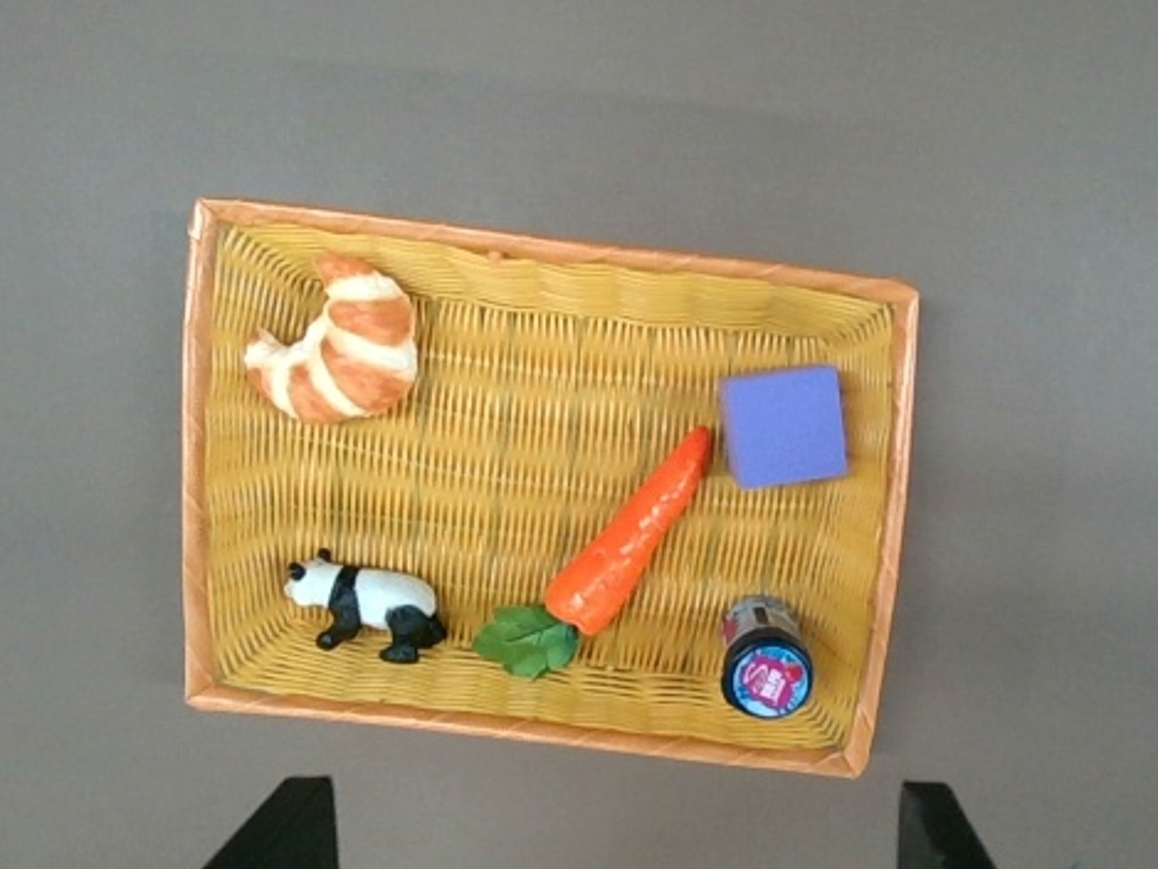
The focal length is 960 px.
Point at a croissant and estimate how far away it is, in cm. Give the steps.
Pixel: (354, 361)
Opposite edges: (291, 415), (394, 285)
Apparent size = √((394 - 291)² + (415 - 285)²) = 166 px
Actual size ≈ 9.4 cm
Depth = focal length · actual size / apparent size = 960 · 9.4 / 166 = 54.4 cm
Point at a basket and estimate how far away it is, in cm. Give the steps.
Pixel: (574, 356)
Opposite edges: (182, 451), (899, 526)
Apparent size = √((899 - 182)² + (526 - 451)²) = 721 px
Actual size ≈ 39.5 cm
Depth = focal length · actual size / apparent size = 960 · 39.5 / 721 = 52.6 cm
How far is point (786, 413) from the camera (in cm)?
52.1
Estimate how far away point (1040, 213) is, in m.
0.576
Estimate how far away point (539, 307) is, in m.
0.567
